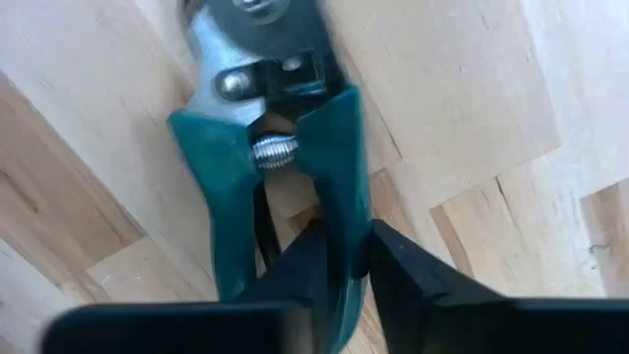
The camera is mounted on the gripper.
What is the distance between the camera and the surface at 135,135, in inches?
About 3.0 inches
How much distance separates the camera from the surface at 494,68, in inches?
About 2.9 inches
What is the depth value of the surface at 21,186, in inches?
About 3.2 inches
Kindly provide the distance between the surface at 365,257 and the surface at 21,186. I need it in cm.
About 9.2 centimetres
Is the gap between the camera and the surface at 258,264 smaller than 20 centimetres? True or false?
True
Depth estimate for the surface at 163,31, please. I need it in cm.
About 6.6 centimetres
